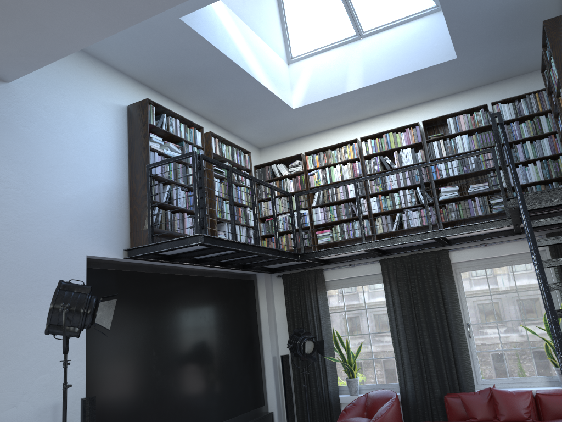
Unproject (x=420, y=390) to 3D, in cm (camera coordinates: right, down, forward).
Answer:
(179, 256, 624)

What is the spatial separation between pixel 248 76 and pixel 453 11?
2.36m

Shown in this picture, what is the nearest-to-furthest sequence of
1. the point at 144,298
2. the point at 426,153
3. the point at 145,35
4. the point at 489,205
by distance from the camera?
the point at 145,35 → the point at 144,298 → the point at 489,205 → the point at 426,153

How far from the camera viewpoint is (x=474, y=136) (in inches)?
252

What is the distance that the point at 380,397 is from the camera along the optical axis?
20.0 ft

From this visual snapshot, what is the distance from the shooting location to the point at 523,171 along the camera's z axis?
604 centimetres

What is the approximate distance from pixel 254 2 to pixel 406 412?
553cm

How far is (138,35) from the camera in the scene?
15.8 feet

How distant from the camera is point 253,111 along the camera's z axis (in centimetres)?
677

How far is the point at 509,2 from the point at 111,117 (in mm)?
4265

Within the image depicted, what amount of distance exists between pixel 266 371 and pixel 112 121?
4.19 meters

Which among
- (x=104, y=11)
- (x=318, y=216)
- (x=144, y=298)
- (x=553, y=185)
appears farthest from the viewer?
(x=318, y=216)

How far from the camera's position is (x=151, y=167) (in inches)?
197

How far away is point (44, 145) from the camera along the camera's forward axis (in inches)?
170

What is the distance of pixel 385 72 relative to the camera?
6.31 metres

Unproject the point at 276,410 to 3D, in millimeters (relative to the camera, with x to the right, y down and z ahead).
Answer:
(-66, 3112, 6909)

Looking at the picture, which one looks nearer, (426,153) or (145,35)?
(145,35)

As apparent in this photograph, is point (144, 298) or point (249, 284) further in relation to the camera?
point (249, 284)

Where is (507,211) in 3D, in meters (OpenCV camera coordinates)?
(2.53, 0.23, 5.42)

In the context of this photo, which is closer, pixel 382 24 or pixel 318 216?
pixel 382 24

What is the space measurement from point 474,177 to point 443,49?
1.76 m

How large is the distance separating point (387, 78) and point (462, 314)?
323 centimetres

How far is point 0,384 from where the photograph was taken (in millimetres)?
3539
